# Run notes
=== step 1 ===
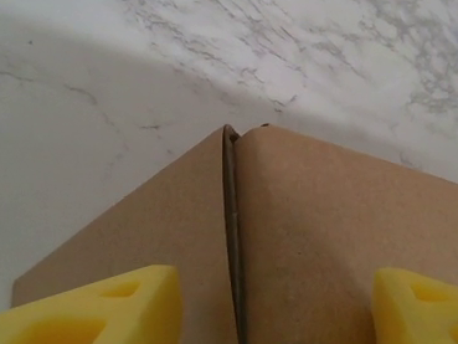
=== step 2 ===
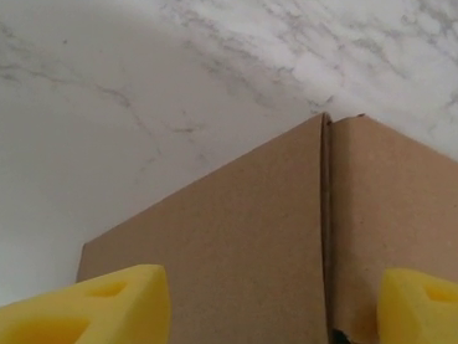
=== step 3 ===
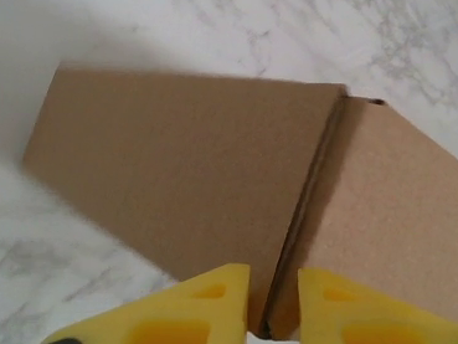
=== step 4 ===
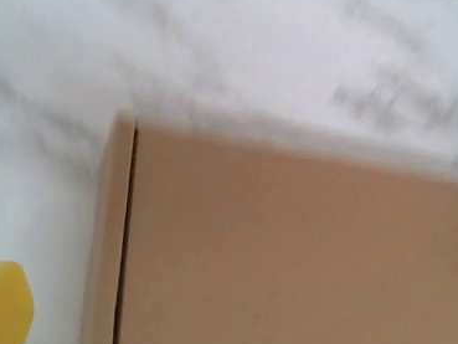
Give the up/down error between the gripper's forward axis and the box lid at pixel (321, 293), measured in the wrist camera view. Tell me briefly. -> You need 11.0 cm down.
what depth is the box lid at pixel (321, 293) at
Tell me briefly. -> It's 23.8 cm away.
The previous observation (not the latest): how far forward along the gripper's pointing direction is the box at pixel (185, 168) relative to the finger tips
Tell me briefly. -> About 3.9 cm, forward only.
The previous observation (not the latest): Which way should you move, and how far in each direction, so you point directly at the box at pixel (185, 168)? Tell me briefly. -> Shift it 2.4 cm left and 0.3 cm up.
